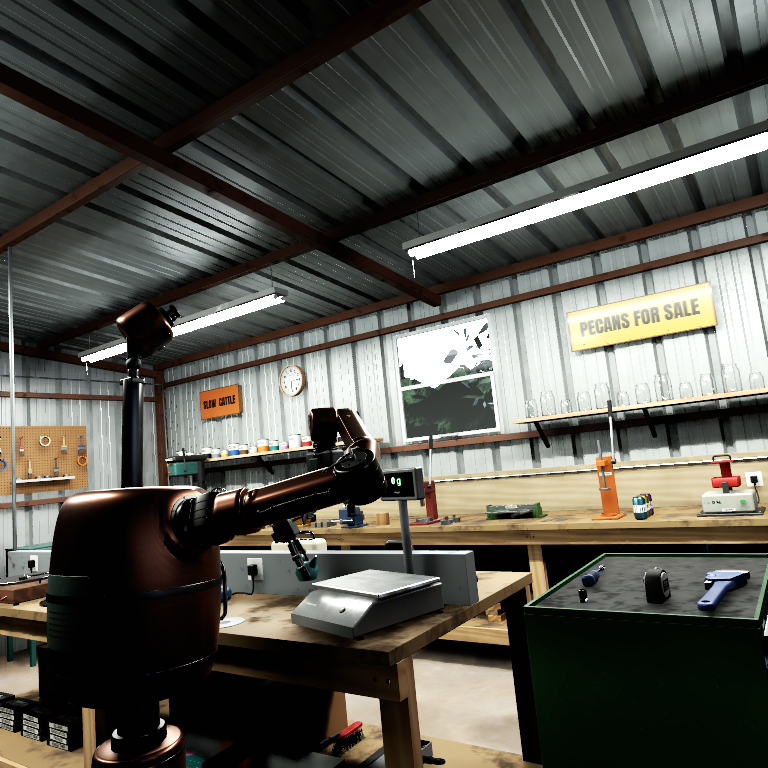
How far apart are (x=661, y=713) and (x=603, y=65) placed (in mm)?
2340

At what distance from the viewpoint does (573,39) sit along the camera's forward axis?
2315 millimetres

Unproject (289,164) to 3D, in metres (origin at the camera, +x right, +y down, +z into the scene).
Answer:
(-0.477, -1.109, 3.051)

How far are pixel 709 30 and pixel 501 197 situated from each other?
137.1cm

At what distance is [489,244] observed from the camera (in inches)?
161.61

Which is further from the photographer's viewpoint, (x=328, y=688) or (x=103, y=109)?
(x=103, y=109)

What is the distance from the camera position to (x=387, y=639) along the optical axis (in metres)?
1.527

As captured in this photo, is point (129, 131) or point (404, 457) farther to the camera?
point (404, 457)

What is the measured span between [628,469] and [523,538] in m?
0.876

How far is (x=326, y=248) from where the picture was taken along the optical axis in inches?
144.91

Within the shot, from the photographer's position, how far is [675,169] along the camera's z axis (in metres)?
2.609

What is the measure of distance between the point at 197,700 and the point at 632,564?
1.884 meters

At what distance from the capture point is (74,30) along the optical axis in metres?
2.173

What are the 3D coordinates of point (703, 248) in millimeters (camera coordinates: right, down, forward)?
(1980, -840, 3744)

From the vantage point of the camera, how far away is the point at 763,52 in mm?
2422

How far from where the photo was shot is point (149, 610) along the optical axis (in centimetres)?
134.2

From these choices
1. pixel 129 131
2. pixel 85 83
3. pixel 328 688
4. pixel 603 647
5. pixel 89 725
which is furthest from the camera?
pixel 129 131

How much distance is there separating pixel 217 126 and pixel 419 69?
95.2 centimetres

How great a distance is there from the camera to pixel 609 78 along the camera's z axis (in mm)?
2528

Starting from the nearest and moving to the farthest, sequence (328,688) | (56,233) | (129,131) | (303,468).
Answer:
(328,688) < (129,131) < (56,233) < (303,468)

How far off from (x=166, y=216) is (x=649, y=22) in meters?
2.623

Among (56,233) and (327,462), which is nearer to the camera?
(327,462)

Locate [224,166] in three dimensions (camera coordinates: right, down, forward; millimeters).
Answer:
(-804, -1096, 3045)
